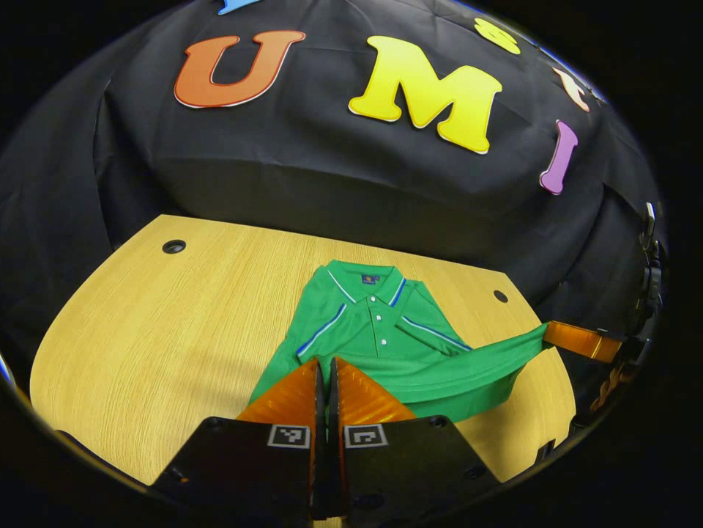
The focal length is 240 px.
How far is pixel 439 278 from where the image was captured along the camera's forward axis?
1.772 feet

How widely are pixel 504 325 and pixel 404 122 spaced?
55.3 cm

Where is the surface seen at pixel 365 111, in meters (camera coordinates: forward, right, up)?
(0.389, 0.037, 0.356)

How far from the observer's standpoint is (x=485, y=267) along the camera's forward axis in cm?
66.4

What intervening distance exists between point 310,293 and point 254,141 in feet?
1.25

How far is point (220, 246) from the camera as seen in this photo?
0.44 metres

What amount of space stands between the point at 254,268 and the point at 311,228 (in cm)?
19.9

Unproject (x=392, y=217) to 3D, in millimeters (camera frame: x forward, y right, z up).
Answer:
(544, 98, 126)

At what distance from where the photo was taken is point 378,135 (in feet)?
1.38

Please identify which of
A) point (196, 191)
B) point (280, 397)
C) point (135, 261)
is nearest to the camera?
point (280, 397)

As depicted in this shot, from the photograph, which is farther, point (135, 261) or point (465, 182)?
point (465, 182)

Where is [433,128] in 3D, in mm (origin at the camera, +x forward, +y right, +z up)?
(410, 188, 333)

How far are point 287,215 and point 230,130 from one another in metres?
0.27

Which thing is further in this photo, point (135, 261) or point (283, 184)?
point (283, 184)

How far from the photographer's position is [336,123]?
1.322 feet

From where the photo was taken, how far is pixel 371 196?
0.51 m

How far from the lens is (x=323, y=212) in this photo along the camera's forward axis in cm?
52.9

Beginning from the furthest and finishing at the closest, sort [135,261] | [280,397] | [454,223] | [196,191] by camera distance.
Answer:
[454,223]
[196,191]
[135,261]
[280,397]

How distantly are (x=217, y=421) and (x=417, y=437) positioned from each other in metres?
0.07

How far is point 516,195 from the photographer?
488 mm

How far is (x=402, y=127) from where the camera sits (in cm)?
41.0

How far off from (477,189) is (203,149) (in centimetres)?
66.1

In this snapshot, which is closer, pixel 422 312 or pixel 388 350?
pixel 388 350
